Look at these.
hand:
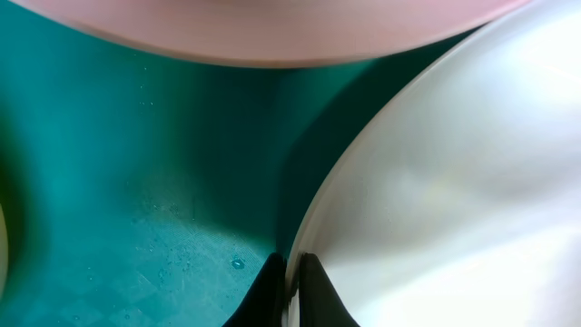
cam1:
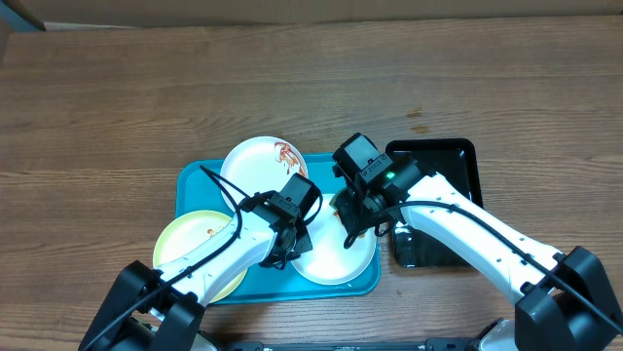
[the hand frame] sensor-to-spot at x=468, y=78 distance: 7.9 cm
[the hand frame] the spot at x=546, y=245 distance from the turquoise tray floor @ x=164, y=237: 13.4 cm
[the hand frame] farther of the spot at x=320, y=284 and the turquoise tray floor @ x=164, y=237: the turquoise tray floor @ x=164, y=237
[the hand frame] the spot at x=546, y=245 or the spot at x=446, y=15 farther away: the spot at x=546, y=245
